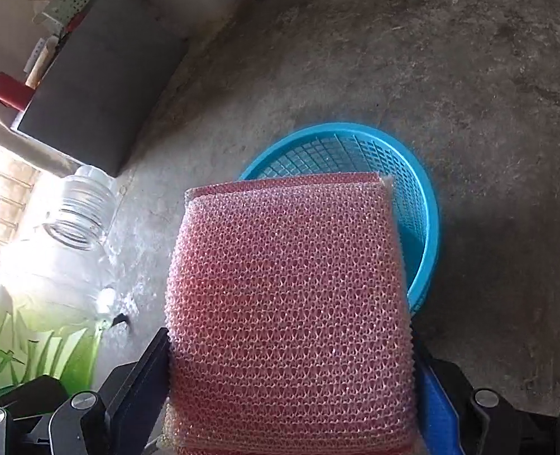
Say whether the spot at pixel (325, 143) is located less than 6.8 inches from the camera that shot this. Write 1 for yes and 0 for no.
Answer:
0
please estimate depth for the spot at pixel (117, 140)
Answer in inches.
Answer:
41 inches
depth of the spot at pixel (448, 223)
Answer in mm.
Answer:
456 millimetres
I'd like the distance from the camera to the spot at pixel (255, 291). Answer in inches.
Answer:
4 inches
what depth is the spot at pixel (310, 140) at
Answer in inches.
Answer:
15 inches
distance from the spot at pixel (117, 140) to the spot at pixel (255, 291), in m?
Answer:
1.12 metres
